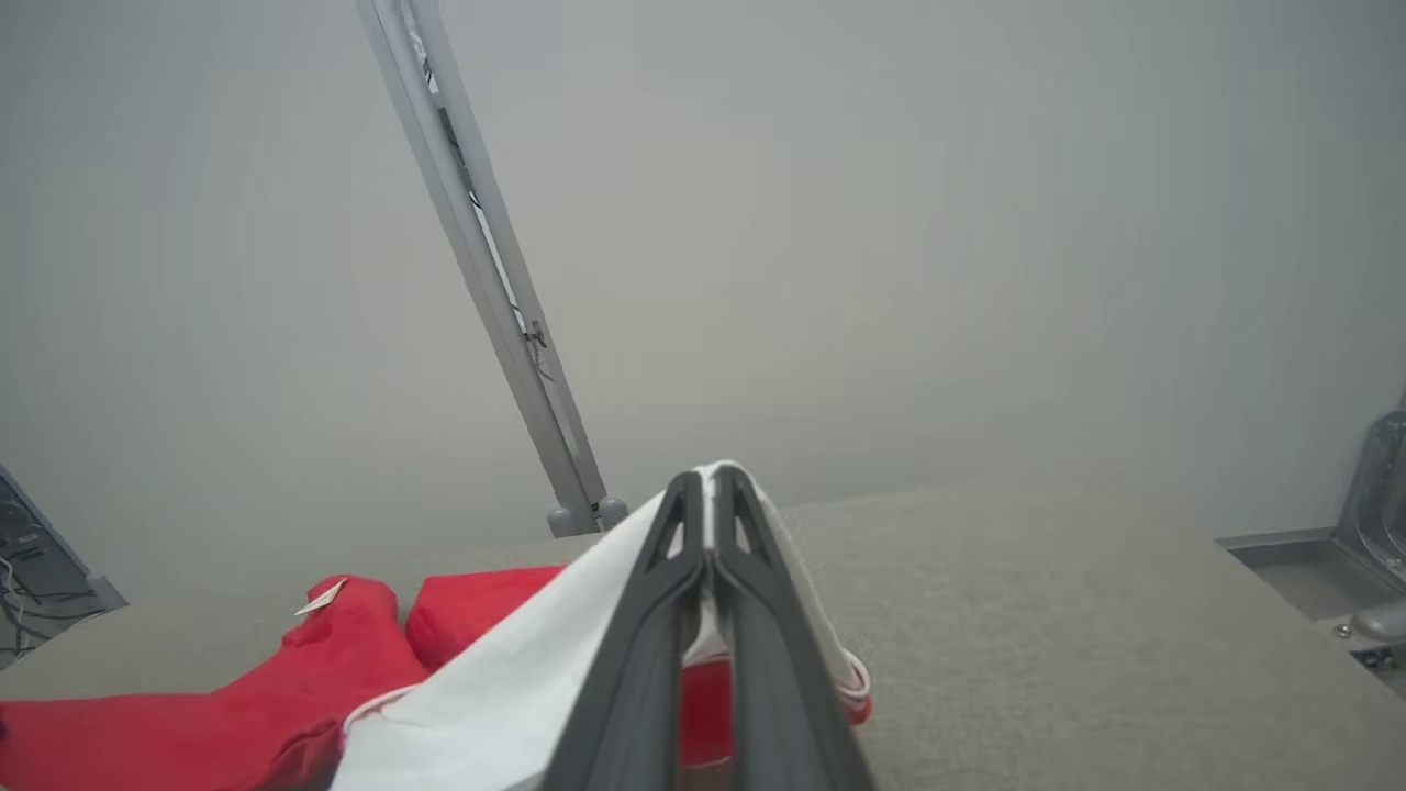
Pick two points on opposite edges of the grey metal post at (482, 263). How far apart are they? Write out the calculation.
True span: about 7.4 cm
Edges: (462, 271), (520, 250)
Apparent span = sqrt((520 - 462)^2 + (271 - 250)^2) = 62 px
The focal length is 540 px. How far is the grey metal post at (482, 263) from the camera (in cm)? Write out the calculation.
Depth = focal length * true span / apparent span = 540 * 7.4 / 62 = 64.5 cm
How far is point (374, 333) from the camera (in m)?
0.680
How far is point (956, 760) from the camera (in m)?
0.228
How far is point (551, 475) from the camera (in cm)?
75.1
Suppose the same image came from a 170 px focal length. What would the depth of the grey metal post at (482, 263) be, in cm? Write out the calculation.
Depth = focal length * true span / apparent span = 170 * 7.4 / 62 = 20.3 cm
